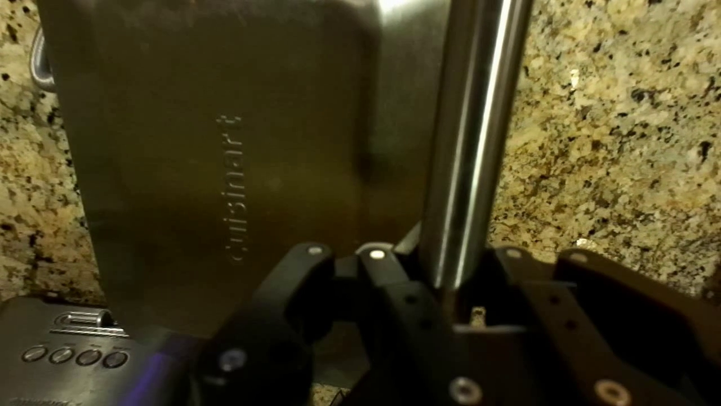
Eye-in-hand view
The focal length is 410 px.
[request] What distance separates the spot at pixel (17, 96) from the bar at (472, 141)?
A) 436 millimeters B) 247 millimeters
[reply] A)
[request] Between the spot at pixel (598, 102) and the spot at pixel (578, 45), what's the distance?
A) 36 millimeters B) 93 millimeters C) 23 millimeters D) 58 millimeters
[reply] D)
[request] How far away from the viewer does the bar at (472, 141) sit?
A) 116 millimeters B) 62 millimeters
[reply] A)
